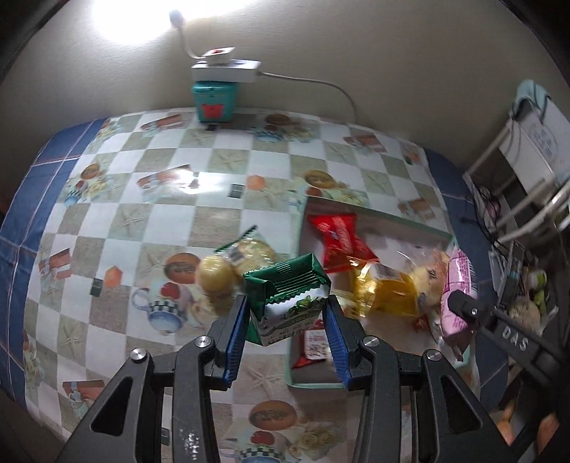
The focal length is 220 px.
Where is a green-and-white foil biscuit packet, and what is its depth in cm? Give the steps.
Pixel: (288, 295)
Edge pixels: (251, 310), (330, 286)
Apparent size = sqrt((330 - 251)**2 + (310 - 286)**2) = 83 px
Physical size ~ 4.4 cm
Distance = focal length * physical size / apparent size = 220 * 4.4 / 83 = 11.7 cm
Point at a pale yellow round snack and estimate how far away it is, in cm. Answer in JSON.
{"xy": [214, 274], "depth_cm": 21.6}
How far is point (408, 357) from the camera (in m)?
0.067
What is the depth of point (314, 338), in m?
0.209
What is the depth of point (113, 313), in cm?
19.9
